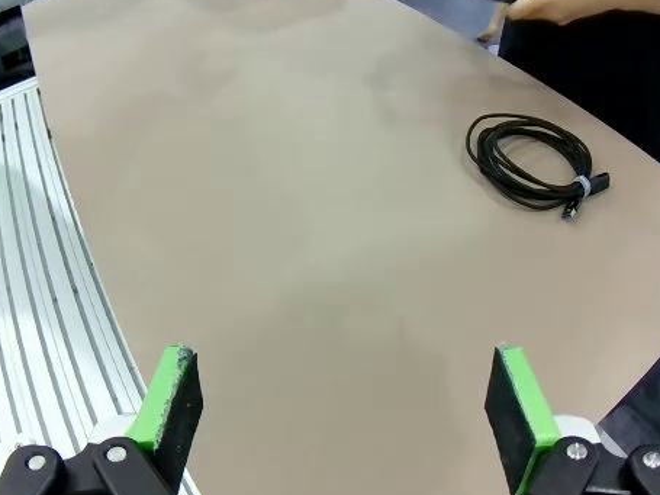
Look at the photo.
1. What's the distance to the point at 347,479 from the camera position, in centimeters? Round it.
33 cm
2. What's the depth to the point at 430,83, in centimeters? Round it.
64 cm
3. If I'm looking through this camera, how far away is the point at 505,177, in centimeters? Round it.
50 cm
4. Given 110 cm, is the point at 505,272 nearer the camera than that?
yes
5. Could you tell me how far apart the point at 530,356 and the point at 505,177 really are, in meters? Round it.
0.19 m
